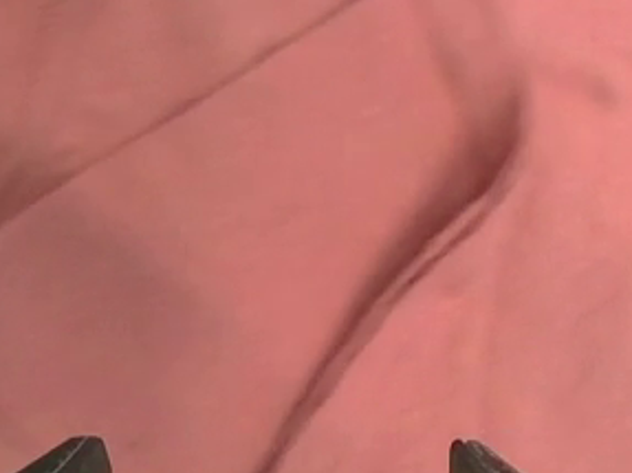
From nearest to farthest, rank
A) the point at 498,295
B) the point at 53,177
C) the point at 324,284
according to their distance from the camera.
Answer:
the point at 53,177 → the point at 324,284 → the point at 498,295

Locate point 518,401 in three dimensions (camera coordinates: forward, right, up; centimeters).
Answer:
(27.3, 6.5, -5.3)

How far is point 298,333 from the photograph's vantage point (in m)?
0.24

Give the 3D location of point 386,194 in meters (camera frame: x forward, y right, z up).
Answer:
(0.248, 0.020, 0.012)

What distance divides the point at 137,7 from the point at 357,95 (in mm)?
63

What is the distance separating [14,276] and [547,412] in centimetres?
17.1

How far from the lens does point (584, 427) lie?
0.931 ft

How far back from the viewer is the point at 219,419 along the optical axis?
9.40 inches

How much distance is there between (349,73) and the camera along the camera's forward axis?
0.24 metres

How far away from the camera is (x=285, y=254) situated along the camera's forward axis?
23.9 cm

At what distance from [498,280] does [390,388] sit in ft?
0.15

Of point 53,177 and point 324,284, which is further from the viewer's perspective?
point 324,284

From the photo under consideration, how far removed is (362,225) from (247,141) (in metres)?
0.04

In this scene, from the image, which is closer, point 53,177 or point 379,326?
point 53,177

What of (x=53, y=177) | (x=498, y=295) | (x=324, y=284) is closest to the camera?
(x=53, y=177)

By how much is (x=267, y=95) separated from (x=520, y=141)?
0.08 metres

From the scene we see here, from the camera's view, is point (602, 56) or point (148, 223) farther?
point (602, 56)

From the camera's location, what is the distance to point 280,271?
0.786 ft

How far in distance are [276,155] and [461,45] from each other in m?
0.06

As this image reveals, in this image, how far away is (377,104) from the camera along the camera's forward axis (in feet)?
0.80

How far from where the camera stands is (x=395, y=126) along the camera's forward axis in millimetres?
246

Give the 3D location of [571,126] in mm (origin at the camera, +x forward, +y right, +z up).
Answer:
(267, 78, 33)

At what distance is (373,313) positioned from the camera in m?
0.25
